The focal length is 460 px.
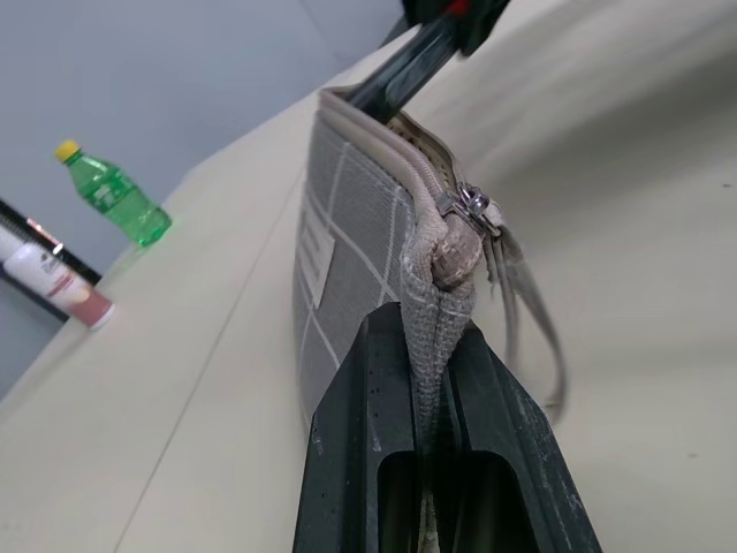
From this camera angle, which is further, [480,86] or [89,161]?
[89,161]

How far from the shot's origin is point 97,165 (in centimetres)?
58.0

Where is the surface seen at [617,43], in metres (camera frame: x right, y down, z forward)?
(0.152, -0.146, 0.274)

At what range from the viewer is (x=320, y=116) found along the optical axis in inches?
6.53

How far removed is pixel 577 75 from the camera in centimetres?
27.6

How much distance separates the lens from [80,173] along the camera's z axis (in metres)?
0.57

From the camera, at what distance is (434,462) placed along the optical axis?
6.7cm

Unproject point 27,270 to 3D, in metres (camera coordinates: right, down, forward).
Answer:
(-0.354, -0.010, 0.463)

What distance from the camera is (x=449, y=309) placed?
7.0cm

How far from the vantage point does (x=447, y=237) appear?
0.240ft

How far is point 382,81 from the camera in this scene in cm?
18.8

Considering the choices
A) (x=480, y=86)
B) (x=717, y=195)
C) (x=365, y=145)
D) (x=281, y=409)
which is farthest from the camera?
(x=480, y=86)

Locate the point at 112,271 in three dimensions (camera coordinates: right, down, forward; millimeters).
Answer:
(-377, -13, 660)

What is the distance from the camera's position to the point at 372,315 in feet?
0.27

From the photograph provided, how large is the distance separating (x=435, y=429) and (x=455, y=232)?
0.03m

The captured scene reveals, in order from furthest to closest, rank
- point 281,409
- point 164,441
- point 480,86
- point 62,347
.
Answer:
point 62,347
point 480,86
point 164,441
point 281,409

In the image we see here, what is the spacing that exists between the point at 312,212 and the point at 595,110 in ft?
0.55

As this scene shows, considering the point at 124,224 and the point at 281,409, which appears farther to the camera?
the point at 124,224

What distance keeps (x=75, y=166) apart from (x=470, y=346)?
65.5cm

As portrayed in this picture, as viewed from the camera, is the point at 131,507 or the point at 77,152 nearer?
the point at 131,507

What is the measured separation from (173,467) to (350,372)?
21.7 centimetres

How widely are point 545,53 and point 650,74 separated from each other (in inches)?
4.33

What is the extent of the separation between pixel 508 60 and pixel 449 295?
0.35m
